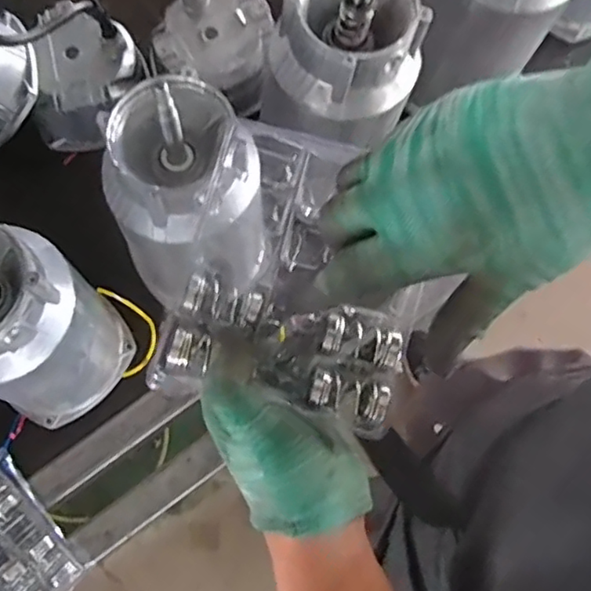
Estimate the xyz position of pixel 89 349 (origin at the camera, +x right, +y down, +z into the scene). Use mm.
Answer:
(-167, 44, 469)

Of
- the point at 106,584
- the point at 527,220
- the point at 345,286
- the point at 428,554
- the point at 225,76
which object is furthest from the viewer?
the point at 106,584

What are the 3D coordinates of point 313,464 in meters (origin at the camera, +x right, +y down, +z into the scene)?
(0.008, 0.086, 0.304)

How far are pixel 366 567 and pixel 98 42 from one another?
52.9 centimetres

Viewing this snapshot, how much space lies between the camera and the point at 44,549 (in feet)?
1.653

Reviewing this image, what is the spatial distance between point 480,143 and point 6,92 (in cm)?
47.5

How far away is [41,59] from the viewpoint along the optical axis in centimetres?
56.9

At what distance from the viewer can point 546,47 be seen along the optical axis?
706 millimetres

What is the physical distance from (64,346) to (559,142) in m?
0.332

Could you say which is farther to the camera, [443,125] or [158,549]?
[158,549]

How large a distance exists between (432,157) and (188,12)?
445 millimetres

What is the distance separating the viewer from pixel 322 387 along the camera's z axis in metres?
0.324

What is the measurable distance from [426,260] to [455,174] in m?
0.037

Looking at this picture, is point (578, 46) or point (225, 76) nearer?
point (225, 76)

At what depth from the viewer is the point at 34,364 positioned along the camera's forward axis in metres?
0.405

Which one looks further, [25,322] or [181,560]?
[181,560]

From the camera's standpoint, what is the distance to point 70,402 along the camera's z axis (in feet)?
1.704

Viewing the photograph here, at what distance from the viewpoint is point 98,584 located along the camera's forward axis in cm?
126.5

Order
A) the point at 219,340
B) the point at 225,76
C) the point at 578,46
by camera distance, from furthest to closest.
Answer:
the point at 578,46 → the point at 225,76 → the point at 219,340

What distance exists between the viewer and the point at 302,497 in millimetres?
302

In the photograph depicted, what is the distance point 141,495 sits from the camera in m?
0.551

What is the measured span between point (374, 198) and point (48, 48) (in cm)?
45.3

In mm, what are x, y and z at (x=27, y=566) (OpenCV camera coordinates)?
(-237, 240, 499)
